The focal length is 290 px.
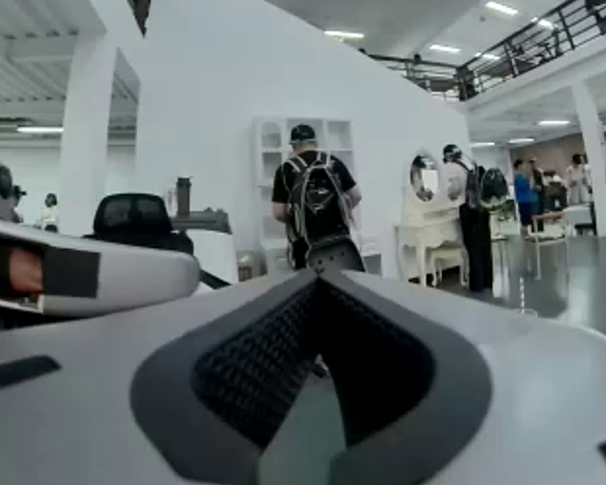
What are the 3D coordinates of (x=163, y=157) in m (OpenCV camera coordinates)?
(-1.357, -0.742, 2.636)

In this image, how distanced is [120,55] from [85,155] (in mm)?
1019

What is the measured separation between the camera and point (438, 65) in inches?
211.79

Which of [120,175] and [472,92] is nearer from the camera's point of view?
[120,175]

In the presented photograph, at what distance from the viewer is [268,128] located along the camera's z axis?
2685 mm

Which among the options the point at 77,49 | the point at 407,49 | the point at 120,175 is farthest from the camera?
the point at 407,49

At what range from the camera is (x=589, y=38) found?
8.537 feet

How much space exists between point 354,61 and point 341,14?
5.291 metres

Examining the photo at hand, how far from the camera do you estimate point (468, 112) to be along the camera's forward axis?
5.354m

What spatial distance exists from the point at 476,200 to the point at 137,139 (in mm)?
3353

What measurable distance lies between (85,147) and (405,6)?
27.103 ft

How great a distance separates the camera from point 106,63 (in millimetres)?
1677

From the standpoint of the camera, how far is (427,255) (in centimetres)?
331.0

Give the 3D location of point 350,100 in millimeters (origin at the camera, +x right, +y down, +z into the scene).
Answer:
(546, -1572, 3035)

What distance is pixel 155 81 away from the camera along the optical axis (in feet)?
8.262

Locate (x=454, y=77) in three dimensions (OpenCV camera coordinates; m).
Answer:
(3.598, -3.628, 5.601)

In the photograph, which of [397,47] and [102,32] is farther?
[397,47]

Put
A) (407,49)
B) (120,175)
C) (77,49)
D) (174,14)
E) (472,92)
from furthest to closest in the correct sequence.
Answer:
(407,49) > (472,92) > (120,175) > (174,14) > (77,49)

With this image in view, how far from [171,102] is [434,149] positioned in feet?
10.459

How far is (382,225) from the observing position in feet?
10.614

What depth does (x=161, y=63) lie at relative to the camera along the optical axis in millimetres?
2497

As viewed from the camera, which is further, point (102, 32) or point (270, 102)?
point (270, 102)

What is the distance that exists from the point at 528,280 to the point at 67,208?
13.908ft
